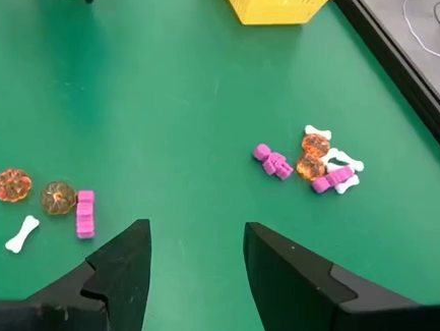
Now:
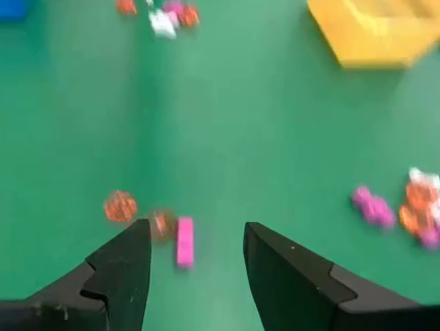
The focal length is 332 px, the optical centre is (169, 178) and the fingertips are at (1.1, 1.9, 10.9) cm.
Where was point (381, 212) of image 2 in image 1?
[280, 166]
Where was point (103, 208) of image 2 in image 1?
out of view
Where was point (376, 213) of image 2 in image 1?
[275, 167]
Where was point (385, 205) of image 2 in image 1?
[283, 160]
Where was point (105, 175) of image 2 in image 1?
out of view
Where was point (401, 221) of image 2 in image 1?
[298, 173]
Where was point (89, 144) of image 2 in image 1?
out of view
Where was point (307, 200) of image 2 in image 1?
[210, 159]
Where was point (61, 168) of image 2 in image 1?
out of view
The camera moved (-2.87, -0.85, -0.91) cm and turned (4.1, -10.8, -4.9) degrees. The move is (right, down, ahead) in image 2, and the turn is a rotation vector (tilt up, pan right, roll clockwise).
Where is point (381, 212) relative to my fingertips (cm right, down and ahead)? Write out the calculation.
Same point in image 1: (280, 166)
Lens distortion: small, but there's too little parallax to triangulate reliably
Depth ≈ 25.8 cm
Right of the camera = (x − centre x) × depth / focal length = (381 − 169) × 25.8 / 332 = 16.5 cm
Down from the camera = (y − centre y) × depth / focal length = (212 − 178) × 25.8 / 332 = 2.6 cm
From the fingertips = (right, down, depth) − fingertips = (16.5, 2.6, 25.8) − (1.1, 1.9, 10.9) = (15.4, 0.7, 14.9) cm
If I closed now, would that point be between the fingertips? no
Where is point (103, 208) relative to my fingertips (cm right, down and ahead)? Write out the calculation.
Same point in image 1: out of view, so can't triangulate
Depth ≈ 25.8 cm
Right of the camera = (x − centre x) × depth / focal length = (103 − 169) × 25.8 / 332 = -5.1 cm
Down from the camera = (y − centre y) × depth / focal length = (208 − 178) × 25.8 / 332 = 2.3 cm
From the fingertips = (right, down, depth) − fingertips = (-5.1, 2.3, 25.8) − (1.1, 1.9, 10.9) = (-6.2, 0.4, 14.9) cm
If I closed now, would that point be between the fingertips? no
